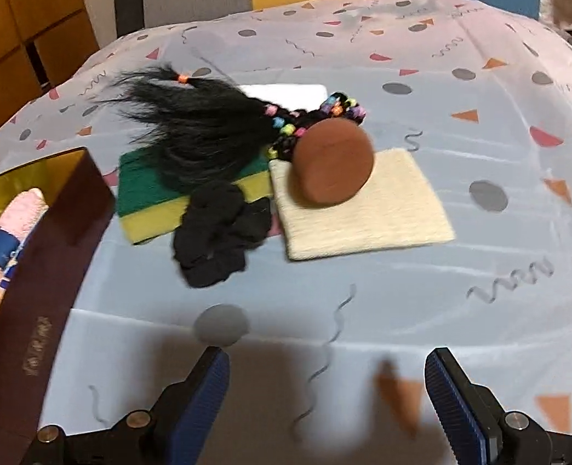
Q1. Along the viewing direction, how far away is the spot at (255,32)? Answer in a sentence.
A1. The depth of the spot at (255,32) is 50.8 cm.

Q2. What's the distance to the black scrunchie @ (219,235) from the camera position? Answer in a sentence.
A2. From where the picture was taken, the black scrunchie @ (219,235) is about 17.4 cm away.

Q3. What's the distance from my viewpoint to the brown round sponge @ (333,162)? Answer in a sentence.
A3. Seen from the camera, the brown round sponge @ (333,162) lies at a depth of 17.7 cm.

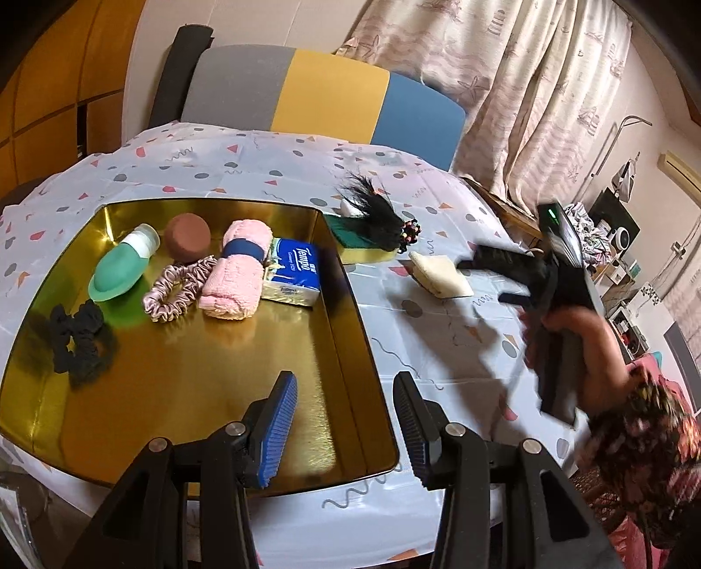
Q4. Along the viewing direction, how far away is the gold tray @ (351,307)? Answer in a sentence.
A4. The depth of the gold tray @ (351,307) is 20.7 cm.

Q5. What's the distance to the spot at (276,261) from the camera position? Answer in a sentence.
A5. From where the picture was taken, the spot at (276,261) is about 24.6 cm away.

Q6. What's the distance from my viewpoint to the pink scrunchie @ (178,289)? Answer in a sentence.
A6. Seen from the camera, the pink scrunchie @ (178,289) lies at a depth of 20.6 cm.

